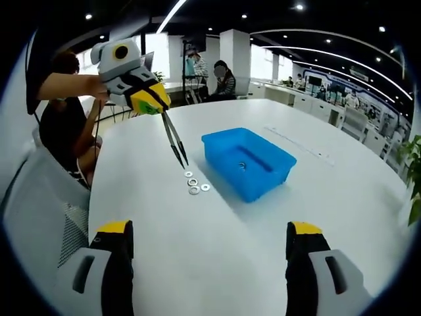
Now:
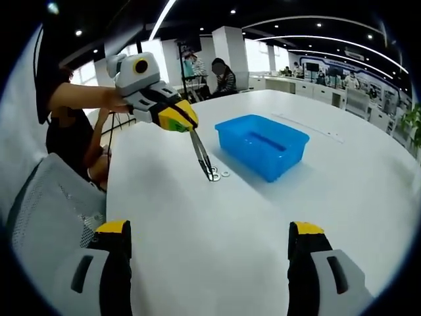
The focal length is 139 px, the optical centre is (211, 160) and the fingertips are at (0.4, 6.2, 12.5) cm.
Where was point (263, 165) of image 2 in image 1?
[244, 184]
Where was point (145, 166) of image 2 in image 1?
[130, 166]
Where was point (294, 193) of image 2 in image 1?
[271, 216]
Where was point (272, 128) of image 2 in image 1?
[260, 145]
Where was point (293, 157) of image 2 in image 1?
[277, 178]
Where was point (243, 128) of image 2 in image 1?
[231, 141]
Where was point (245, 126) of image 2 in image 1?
[233, 140]
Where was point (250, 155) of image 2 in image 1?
[233, 172]
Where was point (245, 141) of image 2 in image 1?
[230, 156]
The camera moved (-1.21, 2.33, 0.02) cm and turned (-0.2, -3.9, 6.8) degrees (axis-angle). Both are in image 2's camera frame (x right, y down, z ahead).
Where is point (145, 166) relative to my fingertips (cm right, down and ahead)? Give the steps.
In image 1: (130, 166)
Lens distortion: too large to triangulate
Depth ≈ 29.6 cm
Right of the camera ≈ -15.2 cm
Down from the camera ≈ 1.3 cm
Offset = (right, down, depth) − fingertips = (-15.2, 1.3, 29.6) − (0.4, 6.2, 12.5) = (-15.6, -4.9, 17.1) cm
Is that point where the fingertips would close? no
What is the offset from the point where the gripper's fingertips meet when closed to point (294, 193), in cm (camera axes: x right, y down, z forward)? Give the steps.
In image 1: (271, 216)
Lens distortion: too large to triangulate
Depth ≈ 18.3 cm
Right of the camera ≈ 12.8 cm
Down from the camera ≈ 5.0 cm
Offset = (right, down, depth) − fingertips = (12.8, 5.0, 18.3) − (0.4, 6.2, 12.5) = (12.4, -1.2, 5.8) cm
Is that point where the fingertips would close? no
